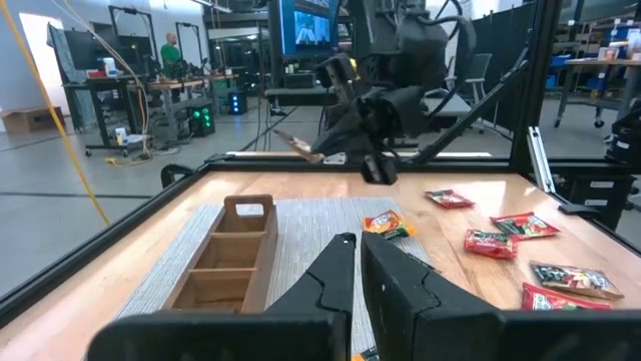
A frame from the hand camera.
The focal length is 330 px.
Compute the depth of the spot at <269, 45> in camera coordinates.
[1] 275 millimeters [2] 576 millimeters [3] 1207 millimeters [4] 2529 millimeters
3

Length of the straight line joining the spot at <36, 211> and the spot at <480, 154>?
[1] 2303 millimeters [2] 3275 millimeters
2

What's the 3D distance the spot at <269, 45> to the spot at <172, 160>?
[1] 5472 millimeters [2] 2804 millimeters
2

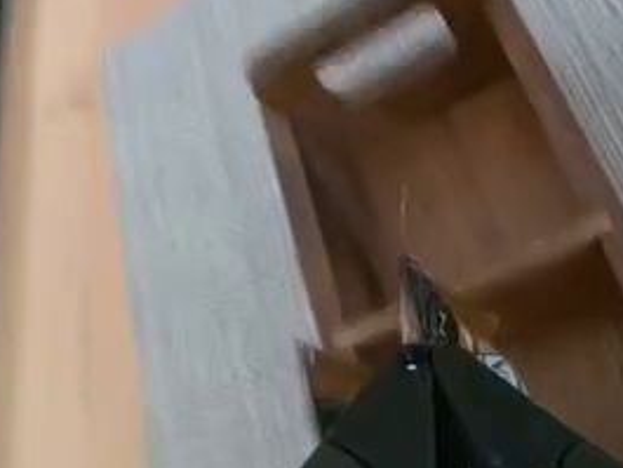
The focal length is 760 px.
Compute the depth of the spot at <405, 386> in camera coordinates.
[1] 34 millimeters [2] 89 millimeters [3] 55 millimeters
2

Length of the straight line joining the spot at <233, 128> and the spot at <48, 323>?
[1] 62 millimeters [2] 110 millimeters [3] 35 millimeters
2

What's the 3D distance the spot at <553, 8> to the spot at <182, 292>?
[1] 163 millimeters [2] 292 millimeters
1

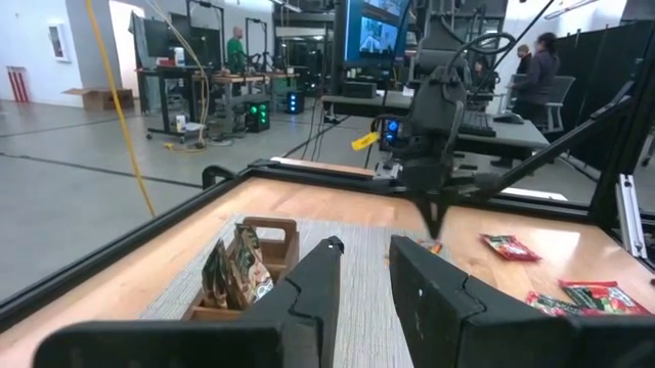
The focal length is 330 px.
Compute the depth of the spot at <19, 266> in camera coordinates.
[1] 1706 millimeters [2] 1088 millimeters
1

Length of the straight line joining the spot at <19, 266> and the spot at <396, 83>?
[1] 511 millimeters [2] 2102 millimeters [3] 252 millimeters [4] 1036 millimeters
2

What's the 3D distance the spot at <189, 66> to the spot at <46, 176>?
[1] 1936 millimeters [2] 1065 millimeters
1

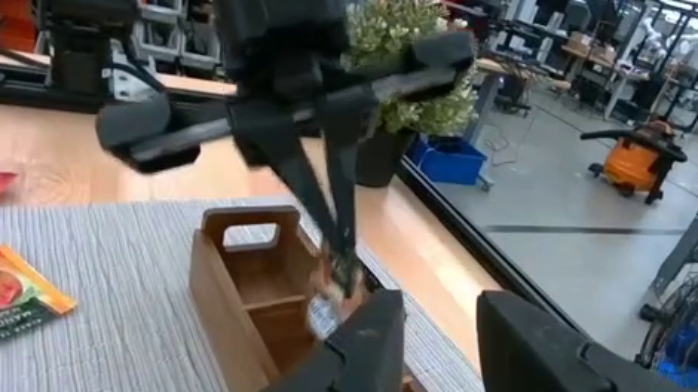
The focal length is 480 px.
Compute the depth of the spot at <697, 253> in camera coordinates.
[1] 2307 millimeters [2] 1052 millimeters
1

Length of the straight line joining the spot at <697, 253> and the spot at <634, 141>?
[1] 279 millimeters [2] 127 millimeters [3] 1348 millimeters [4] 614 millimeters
3

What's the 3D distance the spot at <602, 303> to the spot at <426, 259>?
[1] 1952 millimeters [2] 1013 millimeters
1

